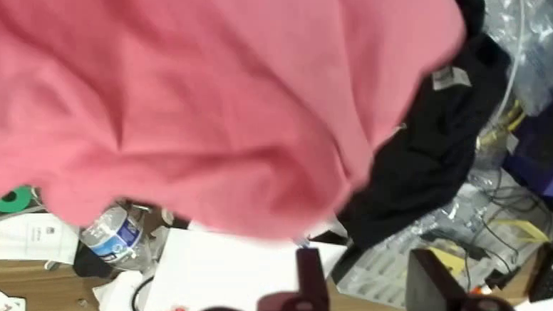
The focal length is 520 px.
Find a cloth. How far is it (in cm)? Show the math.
Position in the image: (423, 160)
Opposite edges: (387, 237), (482, 1)
Size in the image = √((482 - 387)² + (237 - 1)²) = 254 px
Real size ≈ 32.4 cm
Depth = focal length · real size / size in the image = 520 · 32.4 / 254 = 66.3 cm
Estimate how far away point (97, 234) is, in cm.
67.6
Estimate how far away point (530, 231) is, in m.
0.880
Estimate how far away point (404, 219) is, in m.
0.727
